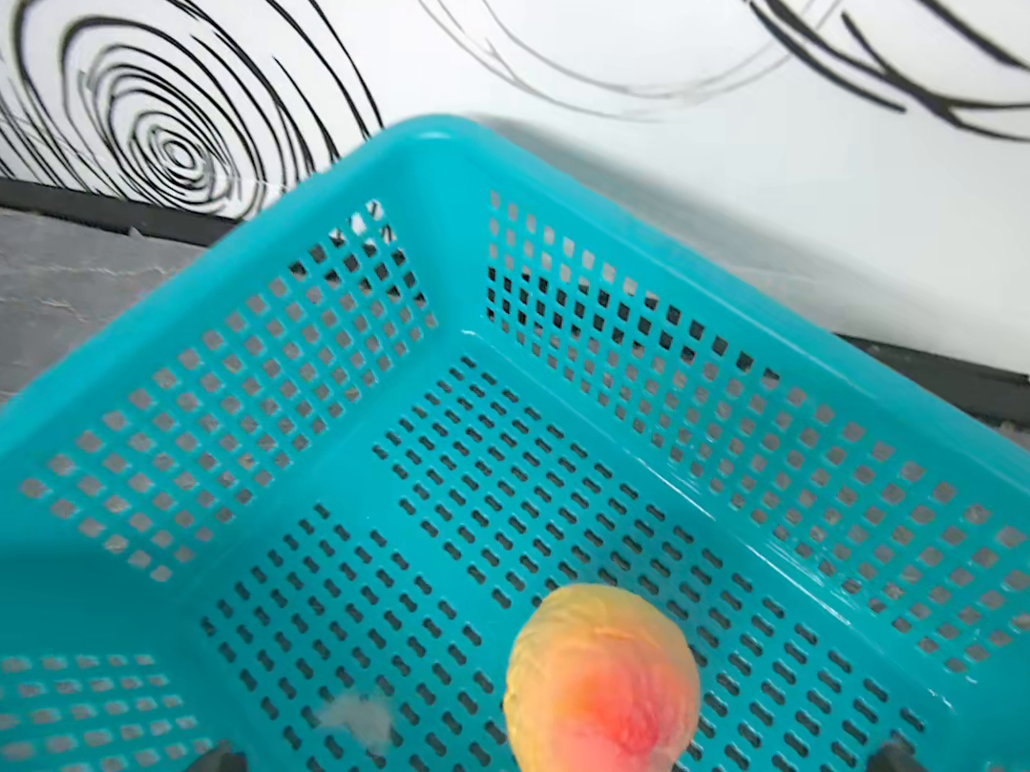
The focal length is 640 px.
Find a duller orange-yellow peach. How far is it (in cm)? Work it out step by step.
Pixel: (601, 701)
Endpoints: (506, 690), (697, 711)
Span in pixels = sqrt((697 - 506)**2 + (711 - 690)**2) = 192 px
True span ~ 6.2 cm
Depth = focal length * true span / span in pixels = 640 * 6.2 / 192 = 20.7 cm
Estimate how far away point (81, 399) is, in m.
0.225
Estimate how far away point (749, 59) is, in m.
0.285
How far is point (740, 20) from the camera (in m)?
0.274
